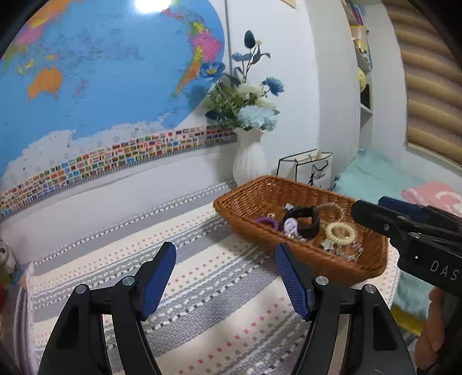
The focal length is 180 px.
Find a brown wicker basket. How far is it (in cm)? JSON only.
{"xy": [263, 196], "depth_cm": 40.3}
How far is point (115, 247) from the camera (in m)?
0.29
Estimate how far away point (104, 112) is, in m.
0.28
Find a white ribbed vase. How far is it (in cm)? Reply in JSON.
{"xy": [251, 166], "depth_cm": 43.3}
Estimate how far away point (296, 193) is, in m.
0.37
